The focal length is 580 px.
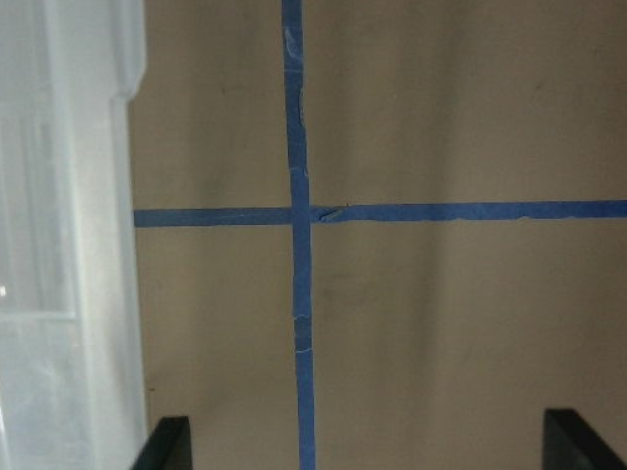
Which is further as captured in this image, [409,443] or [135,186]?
[409,443]

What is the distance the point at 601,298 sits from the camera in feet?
1.081

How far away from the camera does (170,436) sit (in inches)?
5.32

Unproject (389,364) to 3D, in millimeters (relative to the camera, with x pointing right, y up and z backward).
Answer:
(45, -77, -346)

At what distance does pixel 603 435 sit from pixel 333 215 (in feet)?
0.730

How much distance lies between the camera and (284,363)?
1.138 ft

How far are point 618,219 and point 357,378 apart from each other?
0.569 ft

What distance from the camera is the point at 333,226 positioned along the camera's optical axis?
12.50 inches

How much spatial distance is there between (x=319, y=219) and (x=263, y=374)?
0.103m

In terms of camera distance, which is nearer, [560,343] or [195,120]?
[195,120]

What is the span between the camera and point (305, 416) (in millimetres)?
359

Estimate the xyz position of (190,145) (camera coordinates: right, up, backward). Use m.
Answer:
(-0.064, 0.047, -0.303)

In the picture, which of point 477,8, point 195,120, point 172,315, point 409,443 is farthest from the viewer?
point 409,443

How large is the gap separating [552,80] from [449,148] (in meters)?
0.061

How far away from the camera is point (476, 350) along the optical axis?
342 mm

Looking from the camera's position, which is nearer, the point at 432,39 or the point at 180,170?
the point at 432,39

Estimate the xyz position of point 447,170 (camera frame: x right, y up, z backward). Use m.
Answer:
(0.071, 0.034, -0.306)

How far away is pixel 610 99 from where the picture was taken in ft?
0.956

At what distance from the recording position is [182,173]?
308 millimetres

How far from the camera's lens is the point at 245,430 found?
363 millimetres

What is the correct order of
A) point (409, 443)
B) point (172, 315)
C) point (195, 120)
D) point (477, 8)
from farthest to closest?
point (409, 443)
point (172, 315)
point (195, 120)
point (477, 8)

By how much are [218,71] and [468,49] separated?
0.414 ft

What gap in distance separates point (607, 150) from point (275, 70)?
0.179 metres
